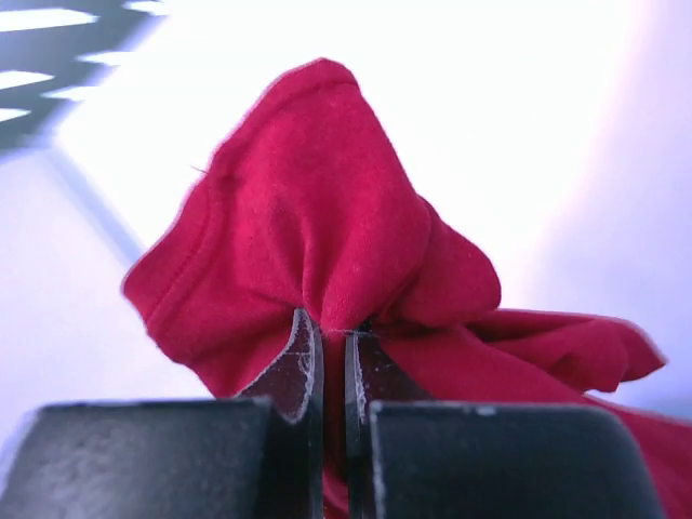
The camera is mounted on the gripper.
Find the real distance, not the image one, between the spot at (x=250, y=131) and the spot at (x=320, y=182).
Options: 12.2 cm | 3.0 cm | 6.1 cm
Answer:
3.0 cm
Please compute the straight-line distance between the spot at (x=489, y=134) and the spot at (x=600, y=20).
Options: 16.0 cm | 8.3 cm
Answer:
16.0 cm
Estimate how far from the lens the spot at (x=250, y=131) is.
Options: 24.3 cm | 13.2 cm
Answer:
13.2 cm
